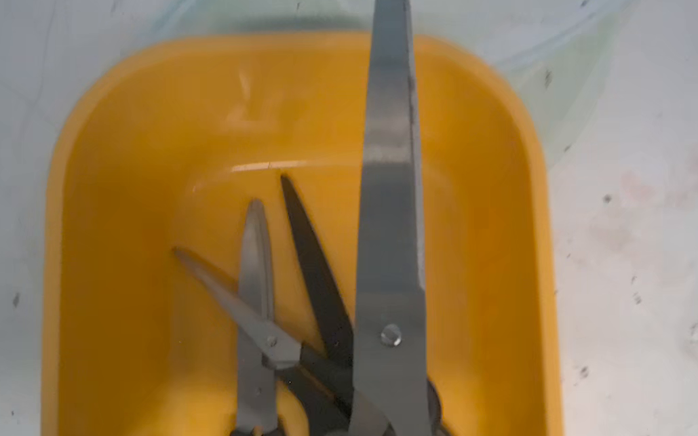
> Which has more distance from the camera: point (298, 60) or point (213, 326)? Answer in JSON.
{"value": "point (213, 326)"}
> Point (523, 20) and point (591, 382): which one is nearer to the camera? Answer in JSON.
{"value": "point (591, 382)"}
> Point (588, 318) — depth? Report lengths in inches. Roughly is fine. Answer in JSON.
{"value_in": 8}
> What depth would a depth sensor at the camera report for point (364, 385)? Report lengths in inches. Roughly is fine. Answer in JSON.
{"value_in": 4}
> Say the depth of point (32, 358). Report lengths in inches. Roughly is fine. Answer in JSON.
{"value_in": 8}
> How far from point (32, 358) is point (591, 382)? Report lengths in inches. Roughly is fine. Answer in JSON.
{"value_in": 10}
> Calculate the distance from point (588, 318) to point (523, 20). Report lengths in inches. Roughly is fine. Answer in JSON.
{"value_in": 6}
